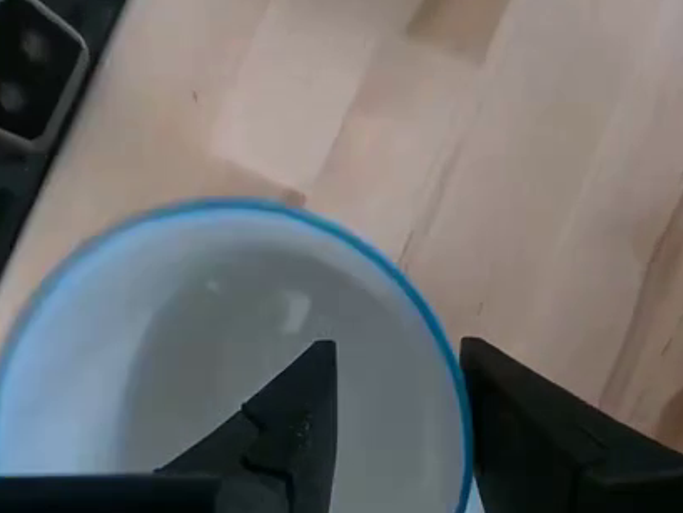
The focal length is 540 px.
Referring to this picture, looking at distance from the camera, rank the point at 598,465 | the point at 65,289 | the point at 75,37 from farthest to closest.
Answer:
the point at 75,37, the point at 65,289, the point at 598,465

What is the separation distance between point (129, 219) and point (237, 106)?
2.31 inches

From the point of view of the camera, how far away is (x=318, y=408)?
76 mm

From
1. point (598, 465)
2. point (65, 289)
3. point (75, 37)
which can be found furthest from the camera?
point (75, 37)

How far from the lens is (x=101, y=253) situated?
0.309ft

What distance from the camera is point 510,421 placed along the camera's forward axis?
78 mm

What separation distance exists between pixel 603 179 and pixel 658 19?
6.1cm

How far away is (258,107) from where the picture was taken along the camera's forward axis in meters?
0.203

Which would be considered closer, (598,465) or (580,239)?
(598,465)

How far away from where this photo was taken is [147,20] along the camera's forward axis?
8.17 inches

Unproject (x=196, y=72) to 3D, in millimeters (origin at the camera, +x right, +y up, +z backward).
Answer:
(-54, 69, -205)

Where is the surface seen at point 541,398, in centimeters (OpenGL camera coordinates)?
(2.9, -2.1, -7.7)

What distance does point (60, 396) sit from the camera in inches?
3.92

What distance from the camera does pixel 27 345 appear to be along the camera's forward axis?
9.4 centimetres

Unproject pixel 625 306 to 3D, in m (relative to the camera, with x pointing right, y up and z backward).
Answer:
(0.101, -0.018, -0.190)

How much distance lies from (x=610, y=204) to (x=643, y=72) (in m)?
0.049

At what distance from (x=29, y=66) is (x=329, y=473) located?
16.5 centimetres

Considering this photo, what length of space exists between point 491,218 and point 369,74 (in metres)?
0.069

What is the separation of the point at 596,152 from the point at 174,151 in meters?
0.154

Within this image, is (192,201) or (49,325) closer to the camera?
(49,325)

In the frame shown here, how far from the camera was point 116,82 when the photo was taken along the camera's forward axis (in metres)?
0.207

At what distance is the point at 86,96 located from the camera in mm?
207

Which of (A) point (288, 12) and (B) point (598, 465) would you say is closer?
(B) point (598, 465)
